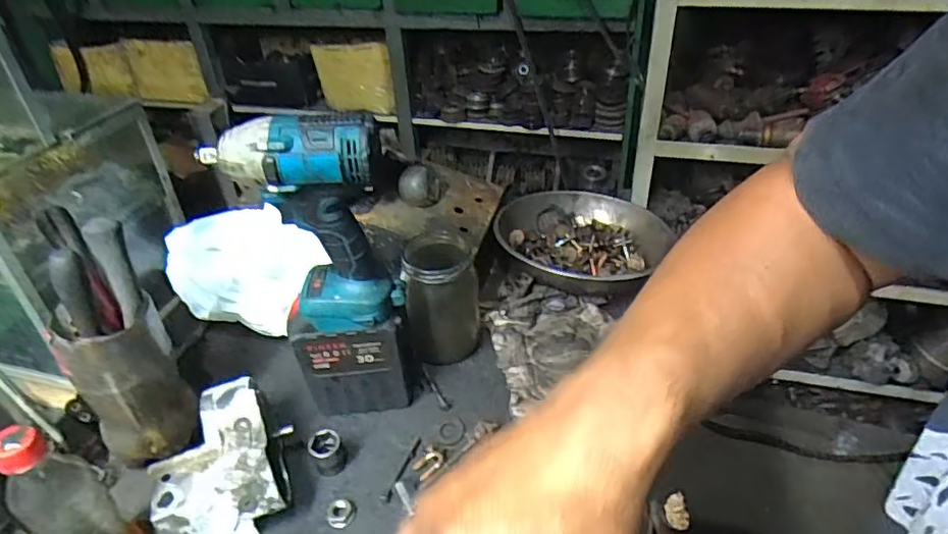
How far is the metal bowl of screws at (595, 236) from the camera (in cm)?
82.5
